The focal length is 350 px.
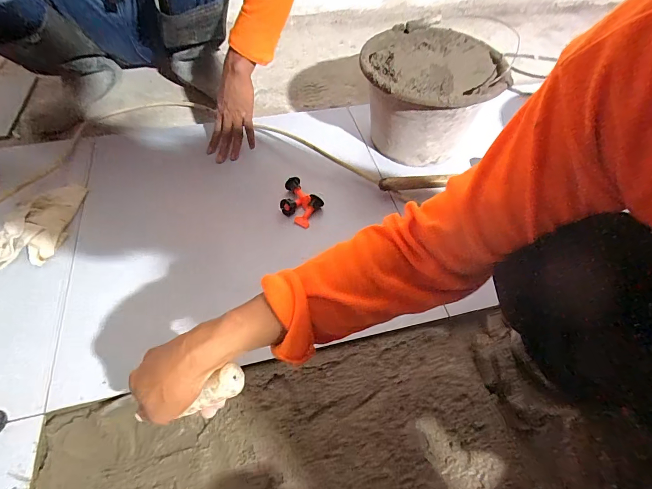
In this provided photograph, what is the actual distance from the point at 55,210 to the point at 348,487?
68.4 centimetres

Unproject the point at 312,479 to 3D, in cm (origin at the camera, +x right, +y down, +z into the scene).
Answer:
(-1.7, 30.1, 45.3)

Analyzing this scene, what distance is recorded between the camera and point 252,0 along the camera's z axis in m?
0.634

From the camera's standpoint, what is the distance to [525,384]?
53.0 centimetres

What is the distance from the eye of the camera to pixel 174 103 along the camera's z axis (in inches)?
36.51

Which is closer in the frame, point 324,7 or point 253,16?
point 253,16

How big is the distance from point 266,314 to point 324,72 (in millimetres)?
926

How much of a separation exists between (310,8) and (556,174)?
1.178 m

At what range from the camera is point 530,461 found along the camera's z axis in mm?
478

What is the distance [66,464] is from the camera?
0.447 metres

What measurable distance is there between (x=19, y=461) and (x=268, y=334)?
396 mm

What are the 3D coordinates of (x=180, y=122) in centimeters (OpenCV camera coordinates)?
(-37.6, -31.6, 91.6)

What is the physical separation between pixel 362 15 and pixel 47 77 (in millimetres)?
975

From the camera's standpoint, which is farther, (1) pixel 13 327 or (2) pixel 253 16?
(2) pixel 253 16

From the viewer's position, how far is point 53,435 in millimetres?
466

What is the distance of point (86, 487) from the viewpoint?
43.5 centimetres

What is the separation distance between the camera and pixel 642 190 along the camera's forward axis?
0.201 meters

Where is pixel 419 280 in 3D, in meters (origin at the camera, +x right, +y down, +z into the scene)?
(0.089, 0.034, 0.335)

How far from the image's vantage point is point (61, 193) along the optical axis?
0.691m

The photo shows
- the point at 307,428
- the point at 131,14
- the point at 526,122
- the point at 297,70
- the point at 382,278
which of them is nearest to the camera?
the point at 526,122

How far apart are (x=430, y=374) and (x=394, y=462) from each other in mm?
132

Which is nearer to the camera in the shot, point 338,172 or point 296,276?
point 296,276

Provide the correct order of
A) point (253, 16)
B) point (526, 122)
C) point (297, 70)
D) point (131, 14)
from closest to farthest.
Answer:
point (526, 122), point (253, 16), point (131, 14), point (297, 70)
